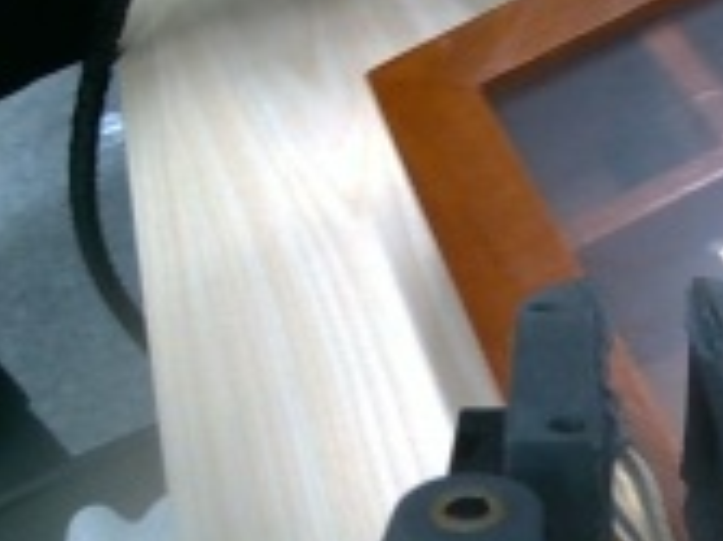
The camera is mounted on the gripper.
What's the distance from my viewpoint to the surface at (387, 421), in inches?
9.3 in
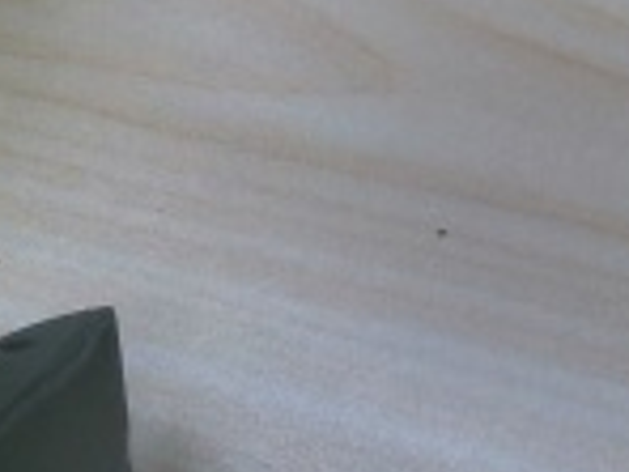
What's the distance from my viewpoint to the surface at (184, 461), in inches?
4.3 in
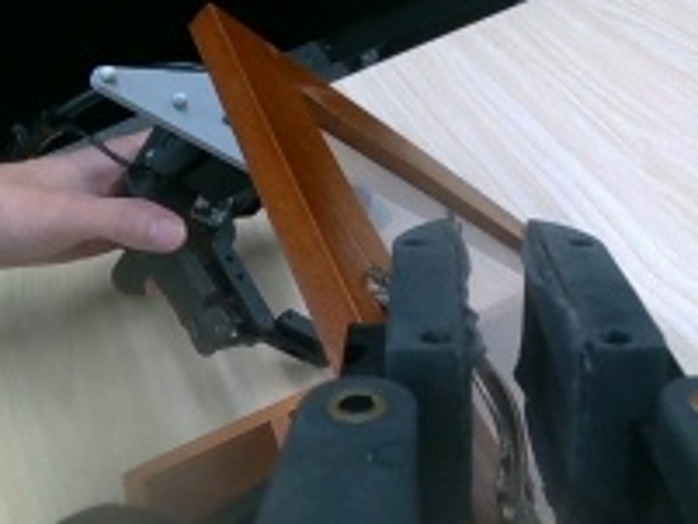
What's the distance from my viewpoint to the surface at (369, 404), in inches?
2.9 in
